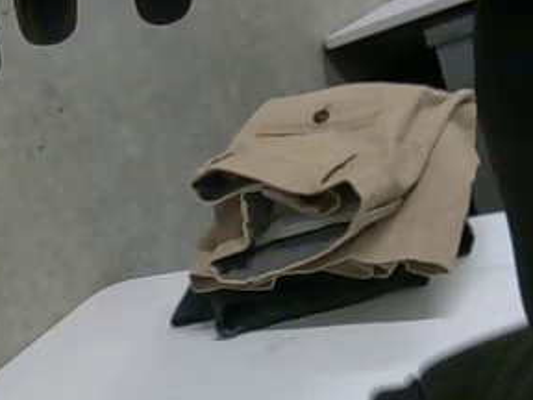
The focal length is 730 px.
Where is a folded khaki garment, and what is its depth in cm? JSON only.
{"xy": [348, 178], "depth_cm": 55.1}
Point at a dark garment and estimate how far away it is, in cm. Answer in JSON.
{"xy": [282, 302], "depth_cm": 66.2}
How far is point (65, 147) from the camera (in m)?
1.01
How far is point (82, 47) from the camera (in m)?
1.05
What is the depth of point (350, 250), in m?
0.57
